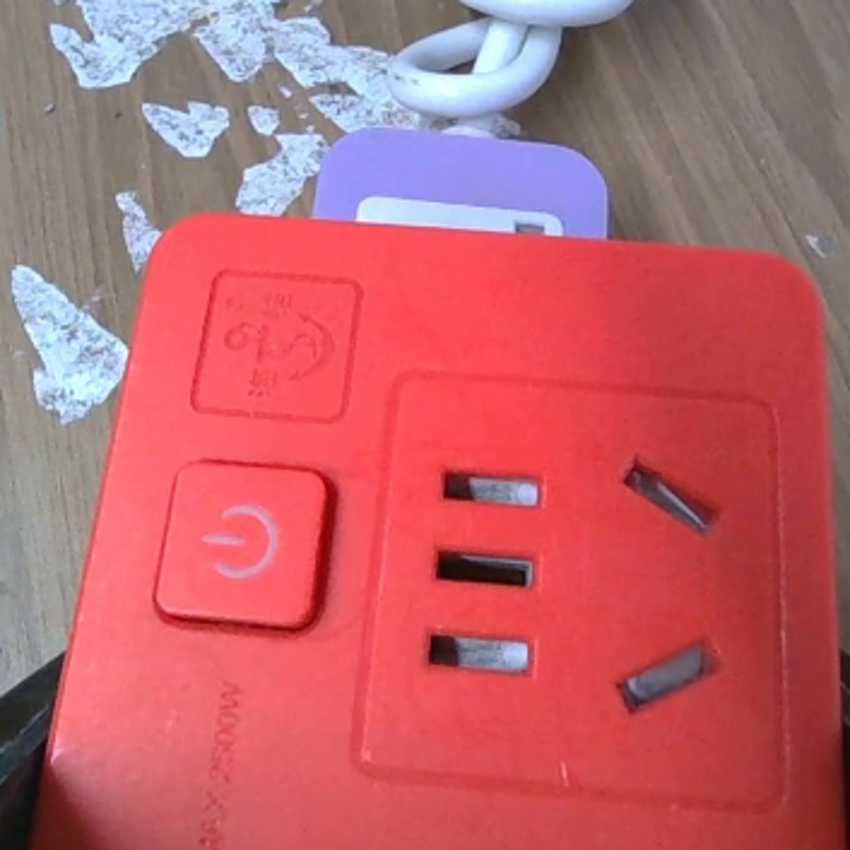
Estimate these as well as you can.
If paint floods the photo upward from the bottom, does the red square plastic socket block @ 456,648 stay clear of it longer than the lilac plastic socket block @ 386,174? No.
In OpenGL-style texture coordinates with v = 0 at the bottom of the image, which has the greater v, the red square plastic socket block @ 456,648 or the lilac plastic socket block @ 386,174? The lilac plastic socket block.
